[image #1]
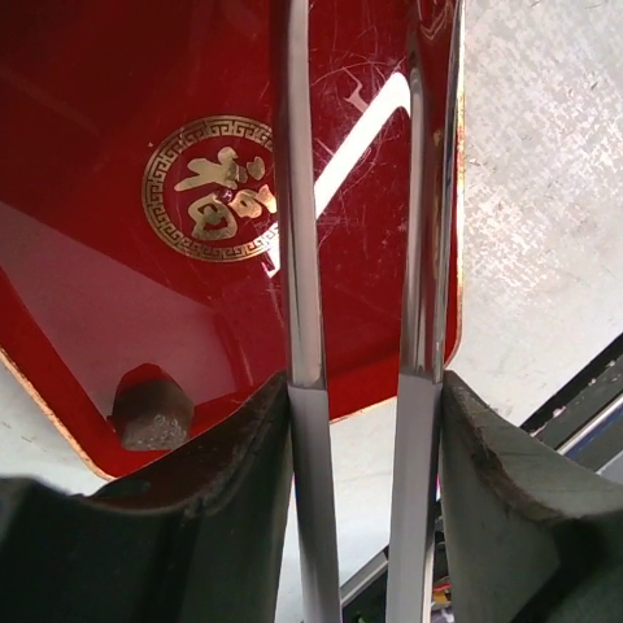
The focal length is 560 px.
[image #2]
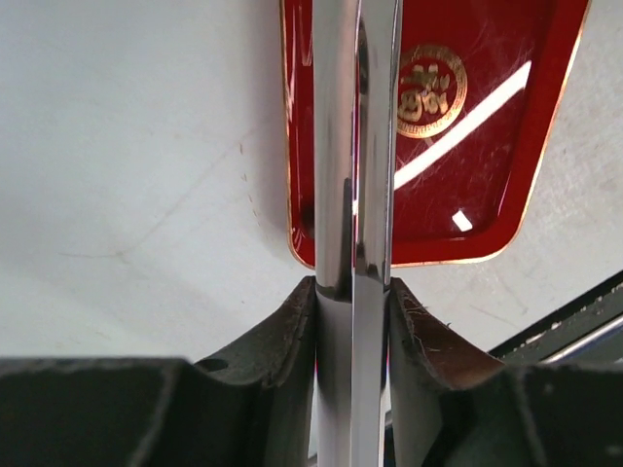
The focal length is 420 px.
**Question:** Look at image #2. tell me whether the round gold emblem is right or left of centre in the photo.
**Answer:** right

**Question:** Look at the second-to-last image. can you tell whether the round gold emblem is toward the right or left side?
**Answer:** left

